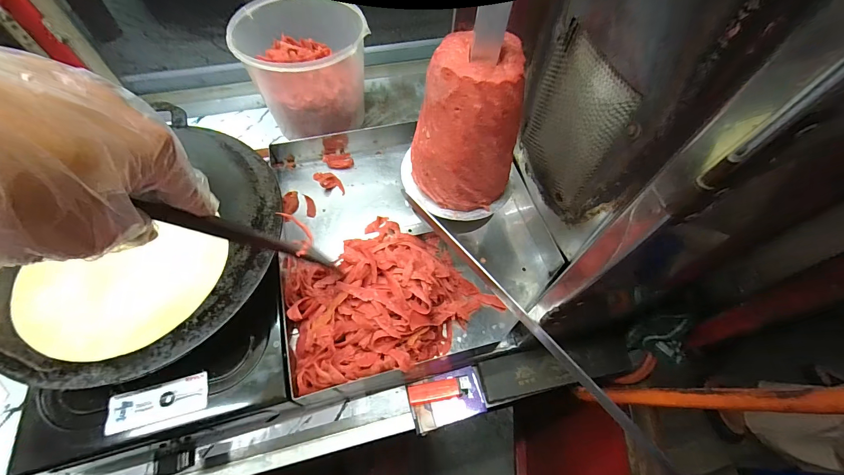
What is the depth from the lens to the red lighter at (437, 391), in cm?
46.0
